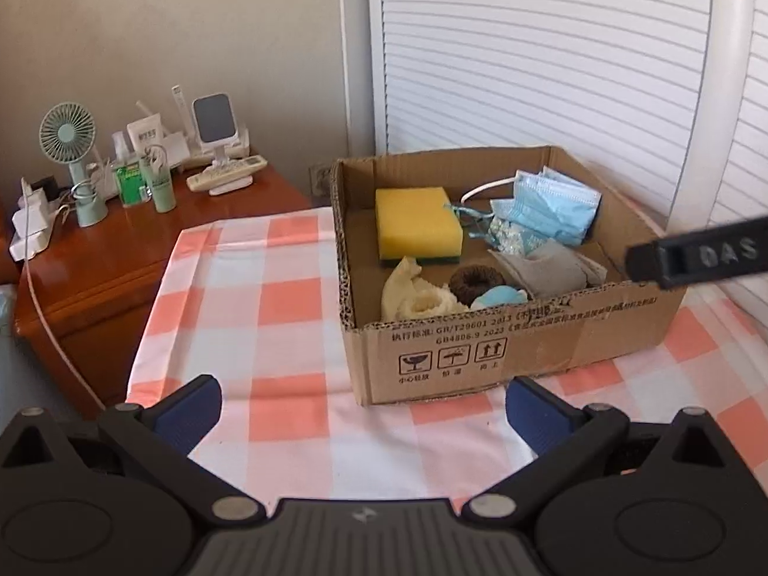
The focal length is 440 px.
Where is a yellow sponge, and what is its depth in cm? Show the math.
Position in the image: (416, 224)
Edges: (377, 227), (459, 224)
Size in the image = sqrt((459 - 377)**2 + (227 - 224)**2) = 82 px
Actual size ~ 6.9 cm
Depth = focal length * actual size / size in the image = 440 * 6.9 / 82 = 37.0 cm
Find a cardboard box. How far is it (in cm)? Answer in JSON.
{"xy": [455, 354], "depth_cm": 25.7}
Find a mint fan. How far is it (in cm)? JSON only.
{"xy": [67, 131], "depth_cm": 55.8}
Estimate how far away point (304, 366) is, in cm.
31.7
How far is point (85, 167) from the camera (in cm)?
61.1
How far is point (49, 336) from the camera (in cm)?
47.4
